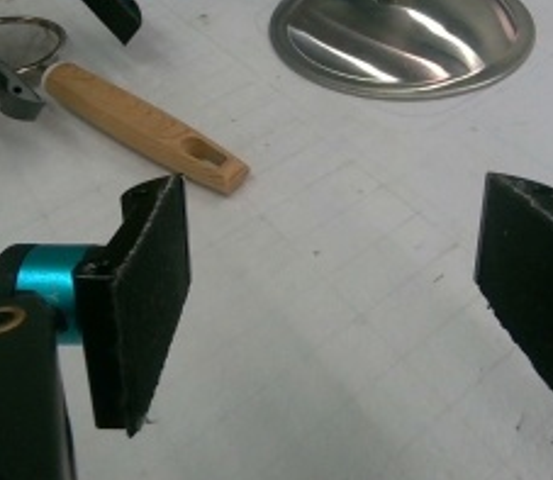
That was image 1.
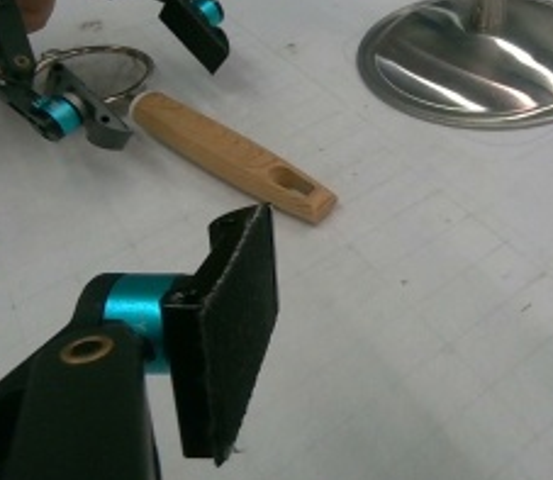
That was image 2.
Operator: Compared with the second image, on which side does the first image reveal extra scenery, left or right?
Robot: right
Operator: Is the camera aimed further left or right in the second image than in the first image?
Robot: left
